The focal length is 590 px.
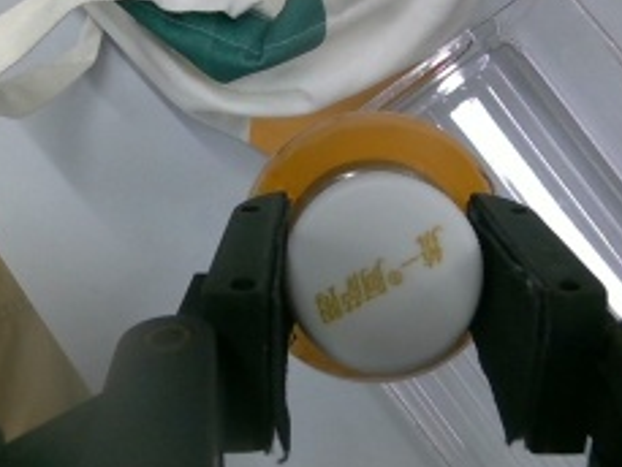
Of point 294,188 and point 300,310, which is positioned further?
point 294,188

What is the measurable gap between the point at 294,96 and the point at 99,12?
0.394 feet

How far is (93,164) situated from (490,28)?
0.232 metres

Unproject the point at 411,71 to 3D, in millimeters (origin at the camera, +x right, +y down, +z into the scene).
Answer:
(44, -70, 253)

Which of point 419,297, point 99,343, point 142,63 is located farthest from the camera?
point 99,343

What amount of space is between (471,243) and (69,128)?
1.003 feet

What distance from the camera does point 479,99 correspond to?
0.308 meters

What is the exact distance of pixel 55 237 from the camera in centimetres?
34.5

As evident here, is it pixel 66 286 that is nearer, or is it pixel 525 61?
pixel 525 61

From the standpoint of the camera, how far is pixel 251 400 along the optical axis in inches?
3.07

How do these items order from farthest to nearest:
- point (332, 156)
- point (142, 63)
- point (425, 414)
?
point (425, 414) > point (142, 63) > point (332, 156)

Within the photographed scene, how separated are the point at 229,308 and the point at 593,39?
0.296 meters

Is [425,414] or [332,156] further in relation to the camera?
[425,414]

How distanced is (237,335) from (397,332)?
2.6 centimetres

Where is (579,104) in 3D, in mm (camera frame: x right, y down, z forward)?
(141, -68, 302)

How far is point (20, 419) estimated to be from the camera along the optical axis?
1.442 feet

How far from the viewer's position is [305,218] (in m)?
0.089

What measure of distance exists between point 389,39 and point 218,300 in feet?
0.617

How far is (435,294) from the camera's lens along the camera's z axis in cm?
8.9

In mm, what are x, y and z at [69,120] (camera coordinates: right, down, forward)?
(-139, -65, 340)

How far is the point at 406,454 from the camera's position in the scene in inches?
12.76

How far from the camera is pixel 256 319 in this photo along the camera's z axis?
7.5 cm

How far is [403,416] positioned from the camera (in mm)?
323
